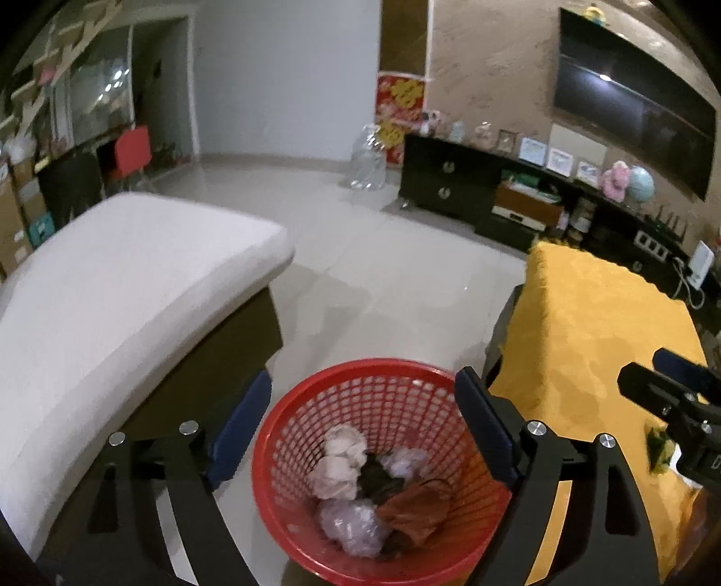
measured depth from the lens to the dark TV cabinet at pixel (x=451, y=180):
125.1cm.
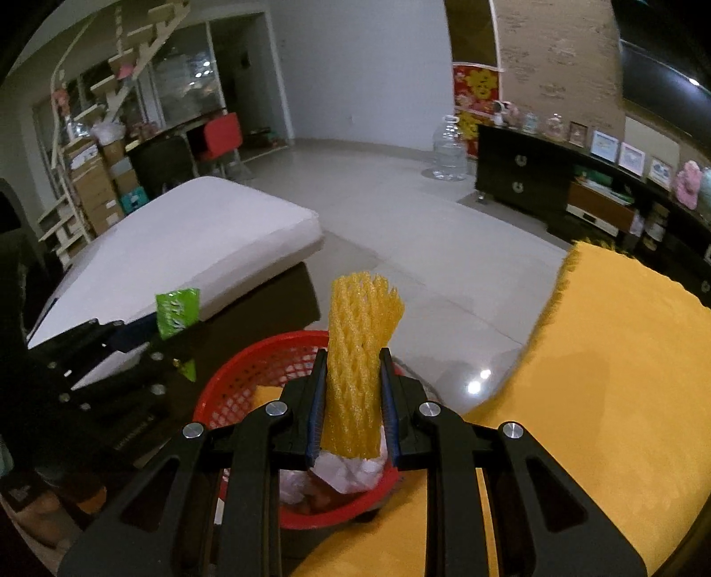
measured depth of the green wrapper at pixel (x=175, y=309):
15.2cm.
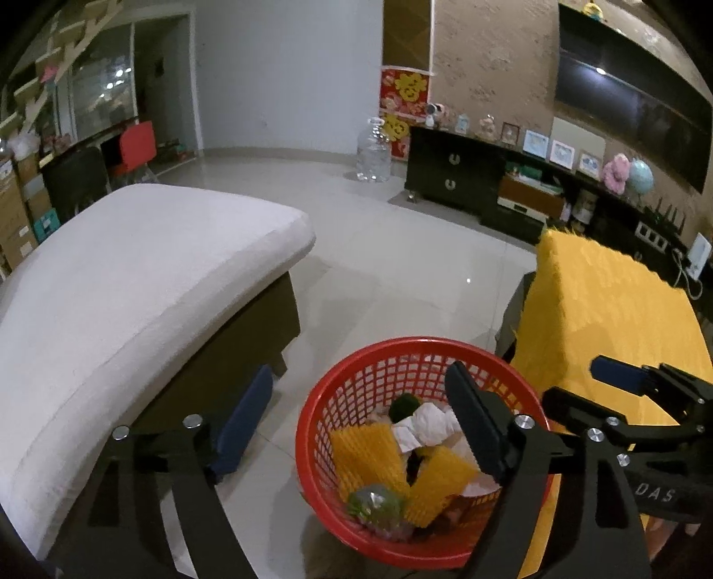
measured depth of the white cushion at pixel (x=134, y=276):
28.1cm.
